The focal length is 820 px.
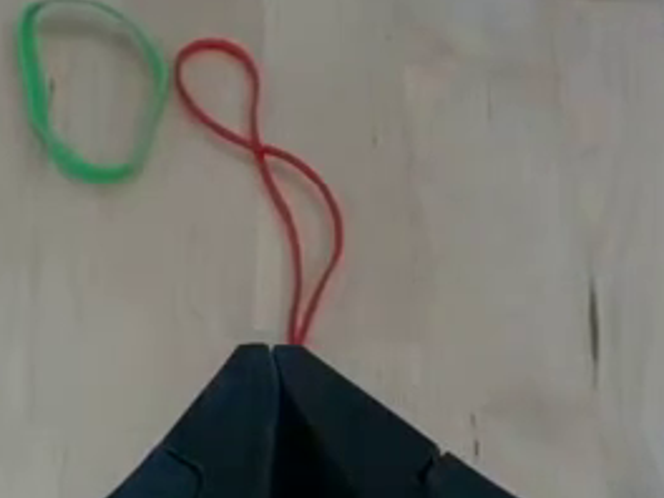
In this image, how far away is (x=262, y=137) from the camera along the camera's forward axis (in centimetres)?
25.3

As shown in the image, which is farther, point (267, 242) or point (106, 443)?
point (267, 242)

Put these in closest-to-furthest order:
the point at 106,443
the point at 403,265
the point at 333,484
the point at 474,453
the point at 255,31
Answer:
1. the point at 333,484
2. the point at 106,443
3. the point at 474,453
4. the point at 403,265
5. the point at 255,31

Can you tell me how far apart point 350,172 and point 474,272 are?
0.046 metres

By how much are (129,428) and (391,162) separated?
0.114 m

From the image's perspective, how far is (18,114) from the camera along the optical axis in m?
0.237

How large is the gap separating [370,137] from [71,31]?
0.102 m

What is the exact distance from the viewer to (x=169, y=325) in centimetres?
21.9

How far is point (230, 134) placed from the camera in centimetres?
25.0

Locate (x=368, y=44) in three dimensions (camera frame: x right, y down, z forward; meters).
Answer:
(0.011, -0.068, 0.278)

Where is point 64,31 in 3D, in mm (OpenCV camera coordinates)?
(-87, -71, 254)

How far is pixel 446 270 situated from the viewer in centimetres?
24.6

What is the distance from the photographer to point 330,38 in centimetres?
27.5

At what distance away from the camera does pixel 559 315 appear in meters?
0.248

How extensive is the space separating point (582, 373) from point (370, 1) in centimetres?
13.9

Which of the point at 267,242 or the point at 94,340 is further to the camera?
the point at 267,242

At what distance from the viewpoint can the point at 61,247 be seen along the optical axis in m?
0.221

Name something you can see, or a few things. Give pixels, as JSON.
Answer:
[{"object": "green band", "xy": [89, 99]}, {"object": "red band", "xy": [277, 194]}]
